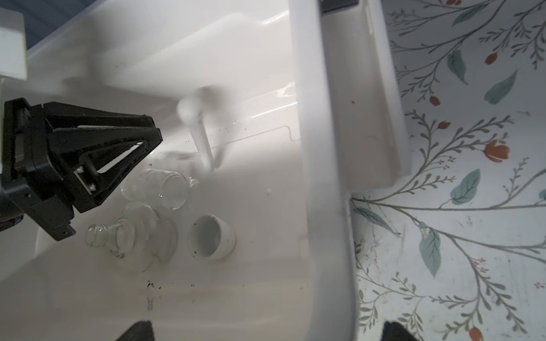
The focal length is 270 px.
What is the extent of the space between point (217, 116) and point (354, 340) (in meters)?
0.294

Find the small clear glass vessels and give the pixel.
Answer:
[162, 187]

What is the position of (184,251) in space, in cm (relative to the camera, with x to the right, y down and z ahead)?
(-10.9, 9.4, 32.8)

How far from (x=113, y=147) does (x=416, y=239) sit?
0.261m

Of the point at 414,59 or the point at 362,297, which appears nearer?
the point at 362,297

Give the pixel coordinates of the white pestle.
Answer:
[197, 130]

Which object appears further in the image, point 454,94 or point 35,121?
point 454,94

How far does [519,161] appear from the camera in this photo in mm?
212

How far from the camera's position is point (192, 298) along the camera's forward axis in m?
0.304

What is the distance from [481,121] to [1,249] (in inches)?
16.99

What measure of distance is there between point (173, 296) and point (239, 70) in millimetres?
251

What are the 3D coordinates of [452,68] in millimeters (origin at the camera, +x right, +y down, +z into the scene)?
(160, -85, 251)

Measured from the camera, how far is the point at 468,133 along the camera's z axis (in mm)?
232

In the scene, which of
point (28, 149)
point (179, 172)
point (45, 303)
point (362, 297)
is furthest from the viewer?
point (179, 172)

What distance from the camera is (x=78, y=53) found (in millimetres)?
243

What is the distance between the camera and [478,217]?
21.3cm

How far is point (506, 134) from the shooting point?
220 mm

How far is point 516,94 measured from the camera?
8.83 inches

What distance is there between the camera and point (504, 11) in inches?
9.62
